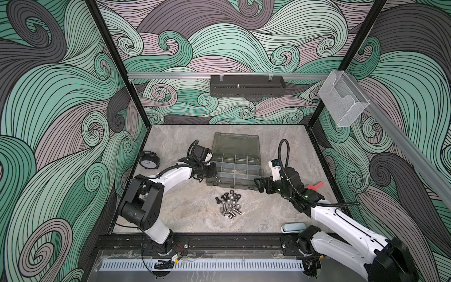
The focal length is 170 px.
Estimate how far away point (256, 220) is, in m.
0.824
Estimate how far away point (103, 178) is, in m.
0.819
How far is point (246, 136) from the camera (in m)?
1.172
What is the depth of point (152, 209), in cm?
45.6
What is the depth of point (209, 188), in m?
0.931
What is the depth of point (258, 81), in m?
0.972
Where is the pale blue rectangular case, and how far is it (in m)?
(289, 227), 0.763 m
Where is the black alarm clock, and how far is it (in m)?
(149, 160), 0.946 m
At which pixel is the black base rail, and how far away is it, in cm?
(183, 245), 74.7 cm
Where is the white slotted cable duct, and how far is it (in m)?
(248, 264), 0.713 m
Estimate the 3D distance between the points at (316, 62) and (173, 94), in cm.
85.1
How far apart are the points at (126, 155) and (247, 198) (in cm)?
74.1
